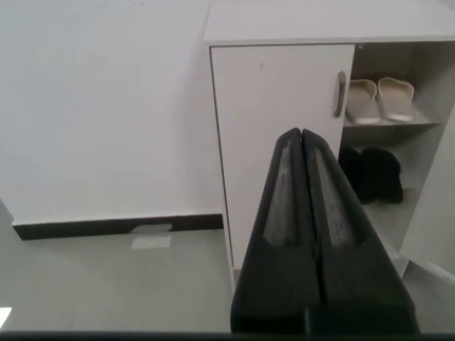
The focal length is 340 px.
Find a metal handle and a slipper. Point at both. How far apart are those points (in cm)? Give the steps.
Metal handle: at (341, 73), depth: about 63.5 cm
Slipper: at (395, 89), depth: about 82.3 cm
Gap across the image: about 16.6 cm
Depth gap = 82.3 - 63.5 = 18.8 cm
Distance = sqrt(gap across the image^2 + depth gap^2) = sqrt(16.6^2 + 18.8^2) = 25.1 cm
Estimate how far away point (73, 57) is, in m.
0.823
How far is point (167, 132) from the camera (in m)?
0.981
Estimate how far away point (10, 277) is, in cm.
105.3
